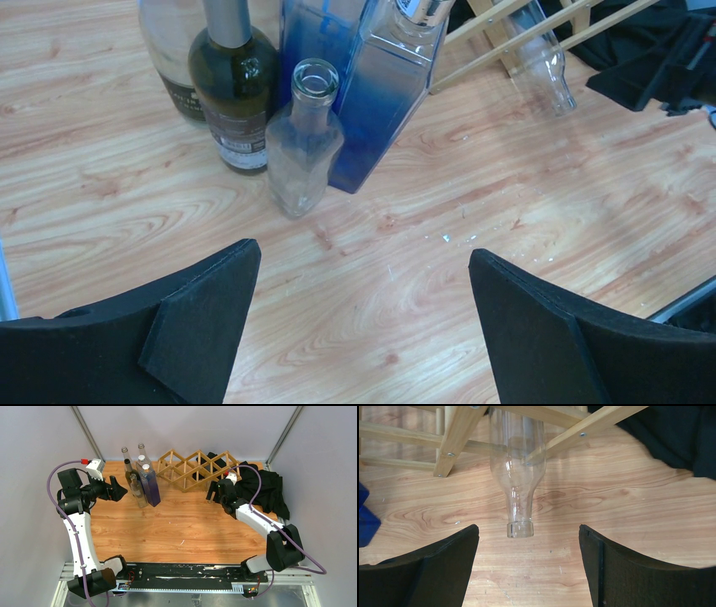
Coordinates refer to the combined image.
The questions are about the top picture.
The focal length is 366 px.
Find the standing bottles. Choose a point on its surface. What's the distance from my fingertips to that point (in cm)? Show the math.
Where the fingertips would meet: at (362, 251), depth ~ 14.9 cm
Standing bottles: at (304, 135), depth ~ 27.2 cm
Forward = object depth - fingertip depth = 27.2 - 14.9 = 12.3 cm
Right of the fingertips ~ -4.4 cm
Down from the fingertips ~ -7.1 cm
Straight-line distance = sqrt(forward**2 + right**2 + down**2) = sqrt(12.3**2 + (-4.4)**2 + (-7.1)**2) = 14.9 cm
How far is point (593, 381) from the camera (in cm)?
6.8
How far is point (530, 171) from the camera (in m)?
0.562
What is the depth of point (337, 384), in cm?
42.2
